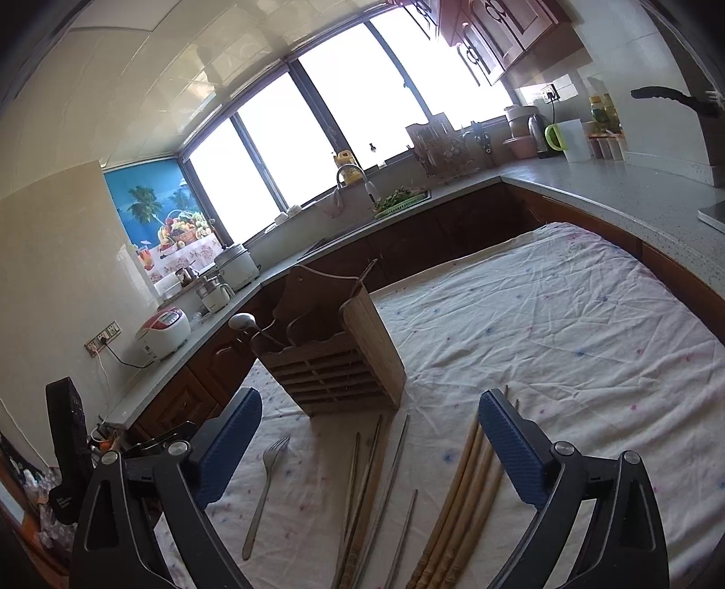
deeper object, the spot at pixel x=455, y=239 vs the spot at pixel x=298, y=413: spot at pixel x=455, y=239
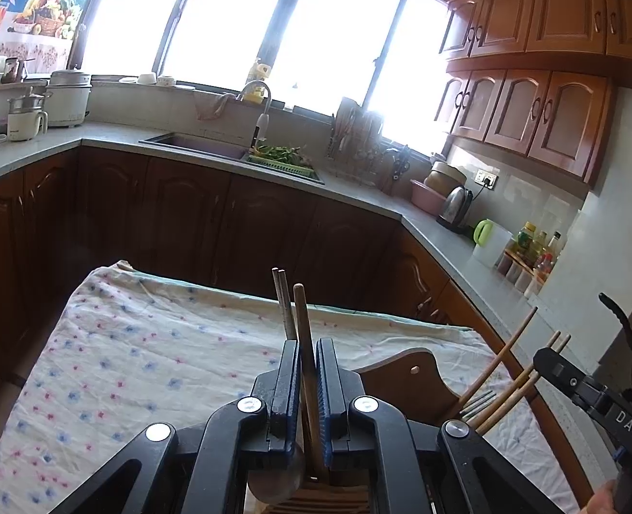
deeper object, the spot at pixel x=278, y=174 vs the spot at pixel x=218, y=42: spot at pixel x=218, y=42
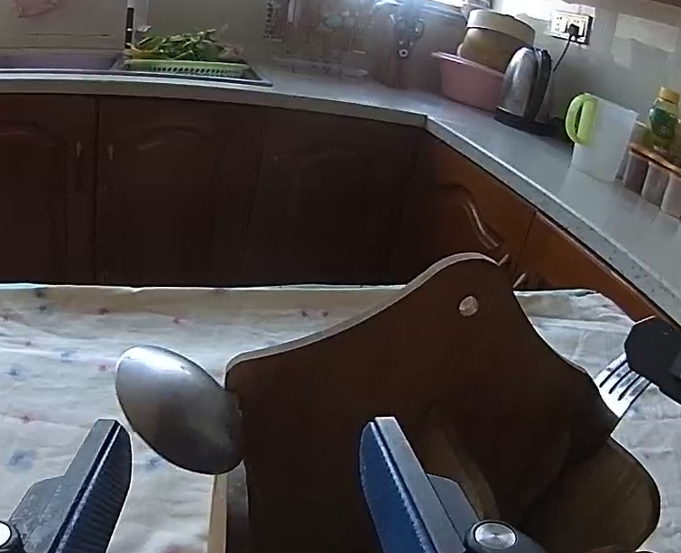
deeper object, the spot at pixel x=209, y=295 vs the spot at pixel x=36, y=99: spot at pixel x=36, y=99
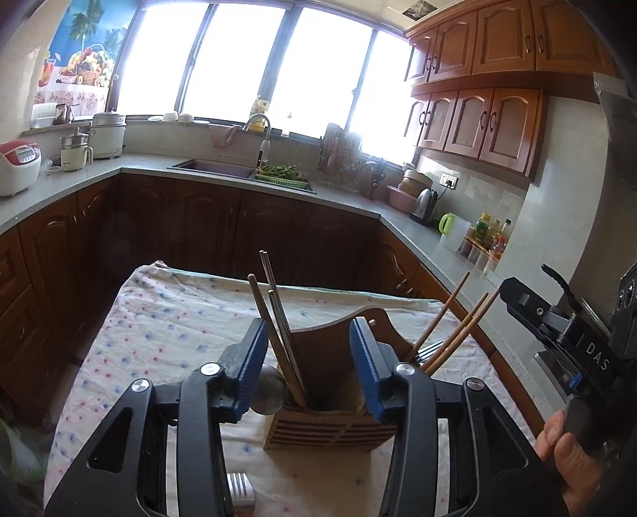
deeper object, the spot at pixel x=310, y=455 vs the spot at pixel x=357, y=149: spot at pixel x=357, y=149
